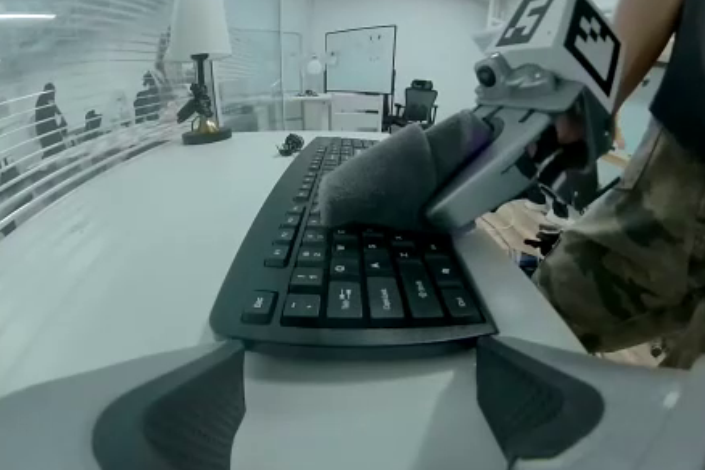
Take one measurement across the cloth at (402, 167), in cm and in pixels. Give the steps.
Real size ≈ 5.1 cm
Endpoints: (386, 139), (426, 209)
Apparent size = √((426 − 386)² + (209 − 139)²) = 81 px
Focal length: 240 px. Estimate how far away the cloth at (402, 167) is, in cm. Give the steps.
Depth = focal length × real size ÷ apparent size = 240 × 5.1 ÷ 81 = 15.1 cm
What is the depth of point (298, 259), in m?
0.134
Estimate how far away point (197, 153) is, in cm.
43.9
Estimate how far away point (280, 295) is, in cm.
11.2
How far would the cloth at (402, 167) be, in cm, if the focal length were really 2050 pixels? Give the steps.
Depth = focal length × real size ÷ apparent size = 2050 × 5.1 ÷ 81 = 129.1 cm
